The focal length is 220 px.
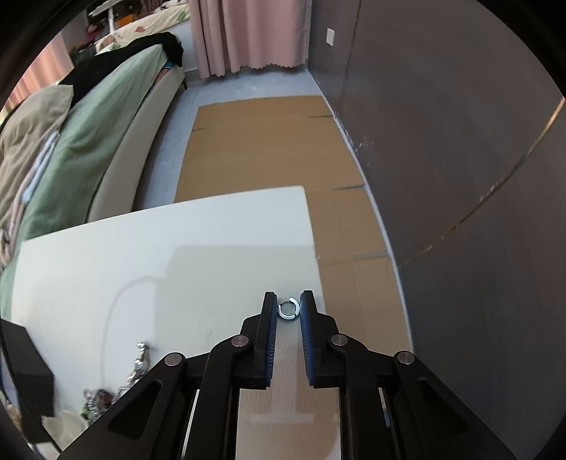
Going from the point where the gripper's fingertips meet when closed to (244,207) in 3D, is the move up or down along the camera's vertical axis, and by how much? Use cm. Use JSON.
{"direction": "up", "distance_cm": 6.3}

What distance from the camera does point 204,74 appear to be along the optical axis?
101.1 cm

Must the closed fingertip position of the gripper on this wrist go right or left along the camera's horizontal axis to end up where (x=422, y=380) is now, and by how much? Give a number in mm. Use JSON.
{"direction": "right", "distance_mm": 46}

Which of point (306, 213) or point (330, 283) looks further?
point (330, 283)

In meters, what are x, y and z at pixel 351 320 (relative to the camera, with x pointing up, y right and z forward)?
(-0.205, 0.174, 0.536)

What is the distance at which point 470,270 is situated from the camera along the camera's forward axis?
1.009 feet

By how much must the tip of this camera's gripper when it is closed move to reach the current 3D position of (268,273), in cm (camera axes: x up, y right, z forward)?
(1.8, -1.2, 0.7)

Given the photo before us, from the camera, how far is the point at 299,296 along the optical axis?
0.130 m

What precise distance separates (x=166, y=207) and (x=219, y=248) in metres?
0.065

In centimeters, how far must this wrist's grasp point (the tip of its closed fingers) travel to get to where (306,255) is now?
3.3

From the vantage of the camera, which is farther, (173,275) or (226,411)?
(173,275)

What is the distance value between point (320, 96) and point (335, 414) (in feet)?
4.216

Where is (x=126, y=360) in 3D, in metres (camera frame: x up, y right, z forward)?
(-0.085, -0.116, 0.110)

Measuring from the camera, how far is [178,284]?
0.134 m

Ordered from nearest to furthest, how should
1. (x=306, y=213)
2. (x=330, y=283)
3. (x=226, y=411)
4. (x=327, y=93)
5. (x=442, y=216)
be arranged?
(x=226, y=411) → (x=306, y=213) → (x=442, y=216) → (x=330, y=283) → (x=327, y=93)

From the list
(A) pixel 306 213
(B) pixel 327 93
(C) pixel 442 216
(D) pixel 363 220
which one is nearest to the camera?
(A) pixel 306 213

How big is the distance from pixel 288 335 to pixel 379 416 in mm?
82

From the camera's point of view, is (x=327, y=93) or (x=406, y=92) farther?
(x=327, y=93)

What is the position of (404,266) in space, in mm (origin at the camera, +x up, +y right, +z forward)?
(-67, 339, 558)

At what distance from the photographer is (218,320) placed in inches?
4.92

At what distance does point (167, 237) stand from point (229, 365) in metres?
0.118

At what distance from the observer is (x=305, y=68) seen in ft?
3.833

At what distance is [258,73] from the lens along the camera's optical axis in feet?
3.727

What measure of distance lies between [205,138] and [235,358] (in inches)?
38.46

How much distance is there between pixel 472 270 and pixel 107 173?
88.9 cm

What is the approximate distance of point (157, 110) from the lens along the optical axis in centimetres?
70.5

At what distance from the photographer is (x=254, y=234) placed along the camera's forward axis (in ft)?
0.484
